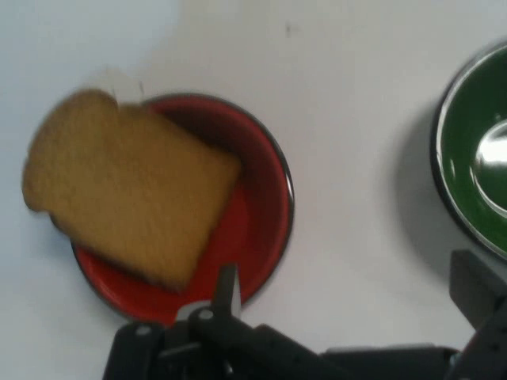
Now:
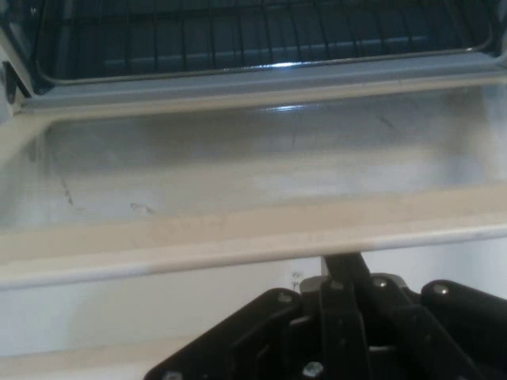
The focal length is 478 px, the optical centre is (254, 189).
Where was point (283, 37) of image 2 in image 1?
out of view
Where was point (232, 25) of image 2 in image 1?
out of view
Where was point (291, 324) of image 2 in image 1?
moved
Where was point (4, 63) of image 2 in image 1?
out of view
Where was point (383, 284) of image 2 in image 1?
on the gripper
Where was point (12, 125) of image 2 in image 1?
out of view
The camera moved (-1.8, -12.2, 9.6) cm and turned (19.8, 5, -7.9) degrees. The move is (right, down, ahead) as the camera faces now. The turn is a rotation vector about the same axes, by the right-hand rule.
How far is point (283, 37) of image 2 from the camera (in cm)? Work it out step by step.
In image 1: out of view, so can't triangulate
Estimated depth ~ 43.6 cm
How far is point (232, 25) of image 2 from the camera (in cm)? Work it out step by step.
In image 1: out of view, so can't triangulate
Estimated depth ~ 44.2 cm
